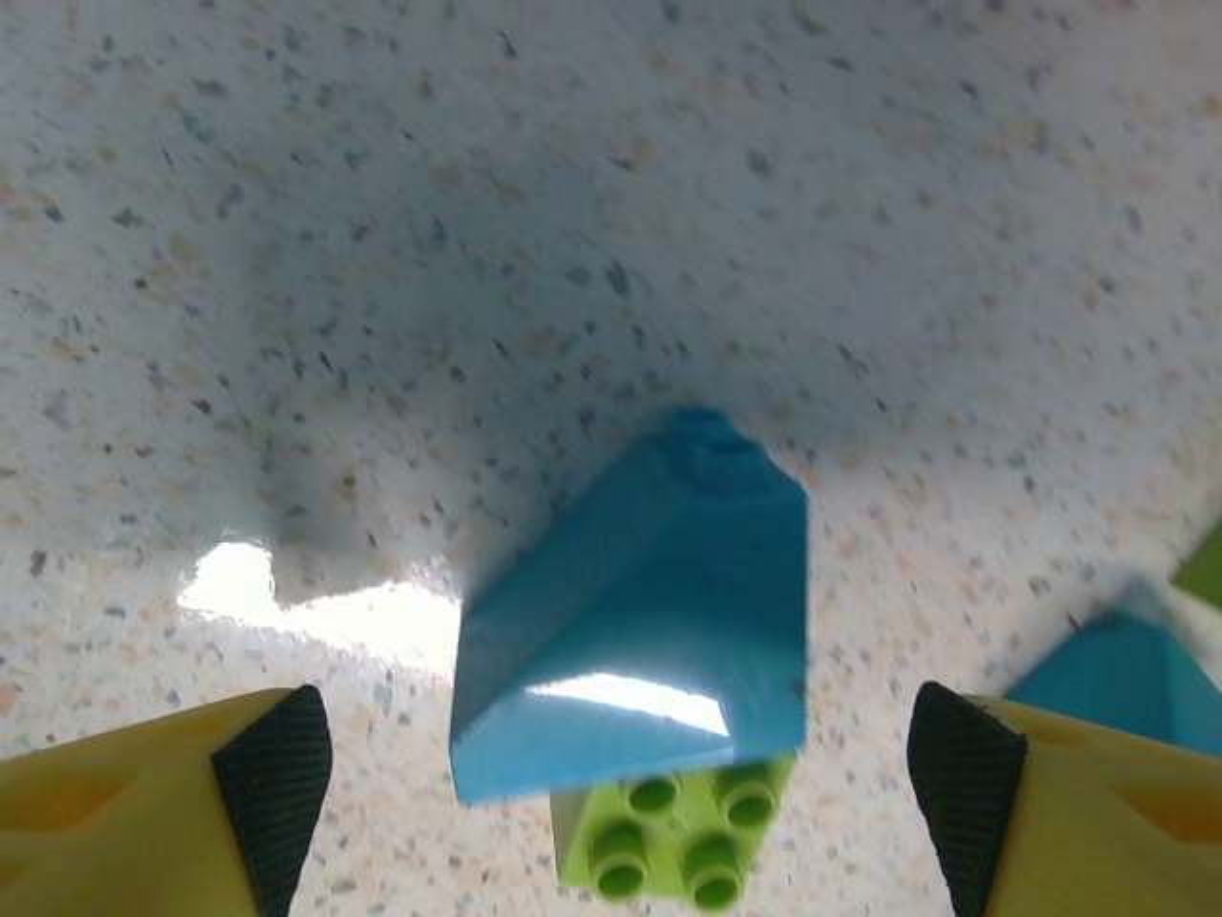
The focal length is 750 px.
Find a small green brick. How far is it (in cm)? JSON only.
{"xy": [680, 835], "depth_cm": 11.8}
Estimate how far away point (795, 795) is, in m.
0.144
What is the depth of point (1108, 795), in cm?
6.5
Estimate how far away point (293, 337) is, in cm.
10.7
